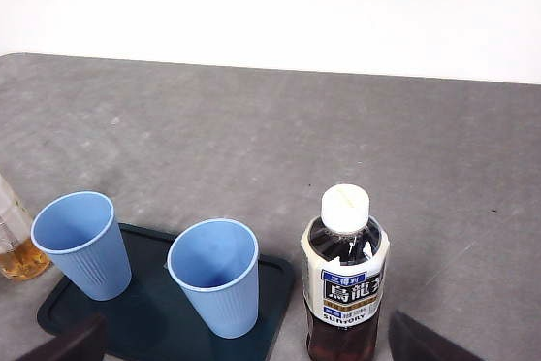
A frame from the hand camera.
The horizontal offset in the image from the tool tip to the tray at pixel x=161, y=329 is 9.1 centimetres to the left.
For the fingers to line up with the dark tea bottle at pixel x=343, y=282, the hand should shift 6.5 centimetres to the right.
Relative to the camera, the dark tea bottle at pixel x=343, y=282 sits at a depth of 29.9 centimetres.
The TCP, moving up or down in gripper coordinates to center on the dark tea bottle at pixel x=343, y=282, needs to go 7.5 centimetres down.
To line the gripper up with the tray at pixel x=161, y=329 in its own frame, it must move 20.2 centimetres down.
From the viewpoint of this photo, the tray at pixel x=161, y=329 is 46.4 centimetres away.
